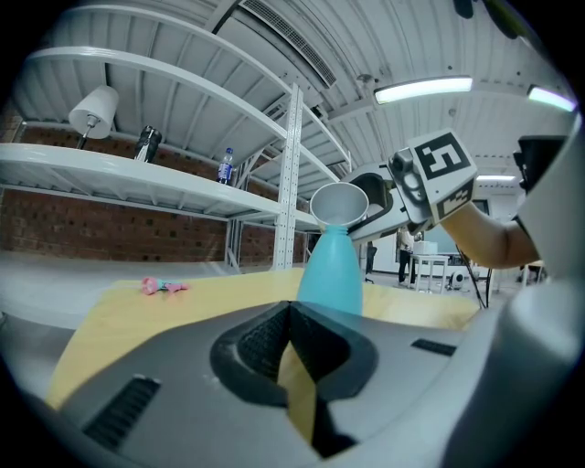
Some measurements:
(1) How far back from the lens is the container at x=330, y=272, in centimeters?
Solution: 12.8 cm
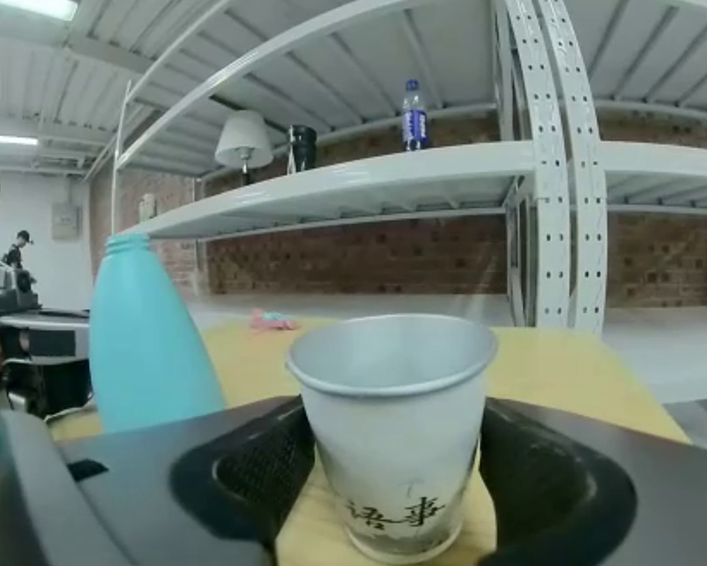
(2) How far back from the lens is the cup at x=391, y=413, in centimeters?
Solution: 6.2 cm
